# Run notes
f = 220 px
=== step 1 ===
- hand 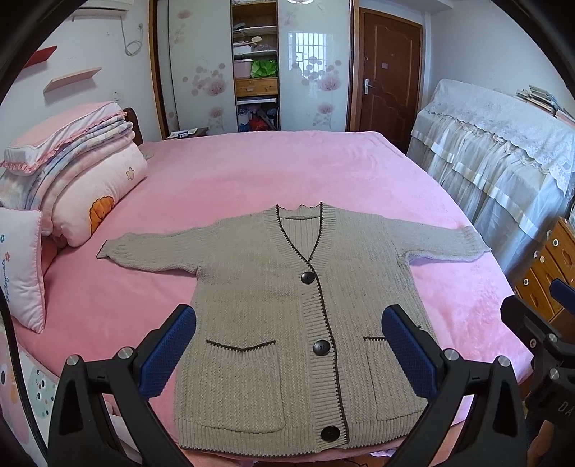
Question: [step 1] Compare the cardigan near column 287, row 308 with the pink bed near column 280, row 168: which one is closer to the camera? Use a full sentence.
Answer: Of the cardigan near column 287, row 308 and the pink bed near column 280, row 168, nearest the camera position is the cardigan.

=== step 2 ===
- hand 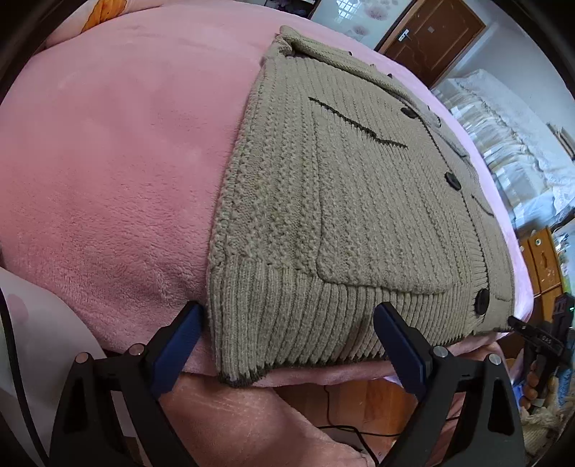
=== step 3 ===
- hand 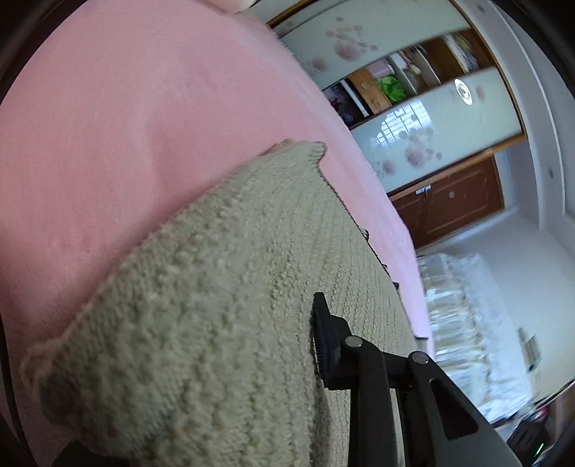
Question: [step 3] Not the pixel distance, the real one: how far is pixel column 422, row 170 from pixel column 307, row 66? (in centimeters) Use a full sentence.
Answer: Pixel column 422, row 170 and pixel column 307, row 66 are 138.6 centimetres apart.

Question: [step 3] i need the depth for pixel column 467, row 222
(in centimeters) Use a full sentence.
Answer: The distance from the camera to pixel column 467, row 222 is 226.6 centimetres.

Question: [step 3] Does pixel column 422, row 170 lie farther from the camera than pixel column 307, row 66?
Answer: Yes.

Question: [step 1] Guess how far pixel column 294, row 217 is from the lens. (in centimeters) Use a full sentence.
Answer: Measured from the camera, pixel column 294, row 217 is 65.6 centimetres away.

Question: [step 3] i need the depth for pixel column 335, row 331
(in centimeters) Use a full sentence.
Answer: Pixel column 335, row 331 has a depth from the camera of 9.1 centimetres.

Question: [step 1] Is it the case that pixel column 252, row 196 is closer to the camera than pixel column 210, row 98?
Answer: Yes.

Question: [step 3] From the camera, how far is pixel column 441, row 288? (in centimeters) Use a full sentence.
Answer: Pixel column 441, row 288 lies at roughly 135.9 centimetres from the camera.

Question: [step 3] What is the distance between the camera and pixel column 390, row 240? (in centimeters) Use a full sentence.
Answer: Looking through the camera, pixel column 390, row 240 is about 49.2 centimetres away.

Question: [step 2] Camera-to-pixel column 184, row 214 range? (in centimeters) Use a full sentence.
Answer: The camera is separated from pixel column 184, row 214 by 10.1 centimetres.

